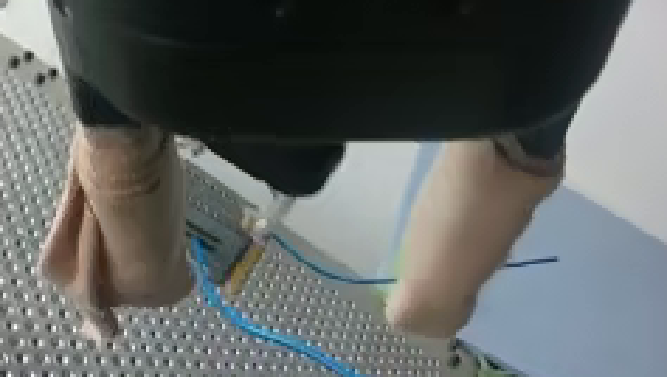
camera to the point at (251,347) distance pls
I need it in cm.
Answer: around 67.8 cm
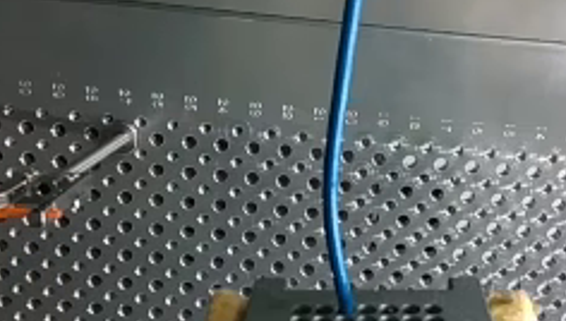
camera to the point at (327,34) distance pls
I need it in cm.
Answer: around 44.0 cm
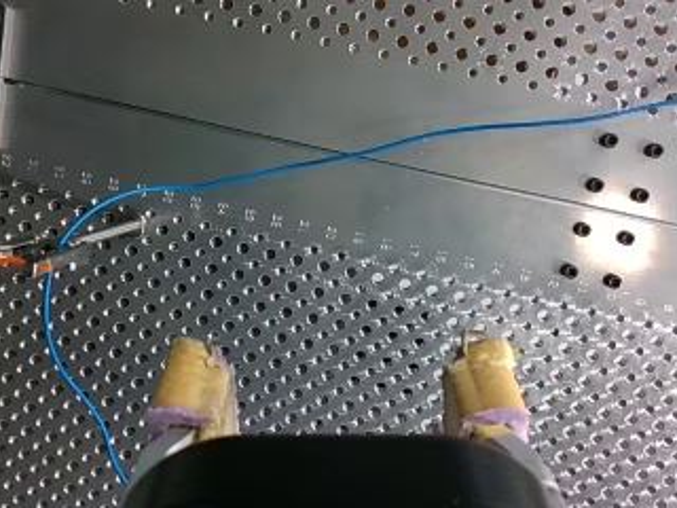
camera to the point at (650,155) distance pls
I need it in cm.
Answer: around 42.5 cm
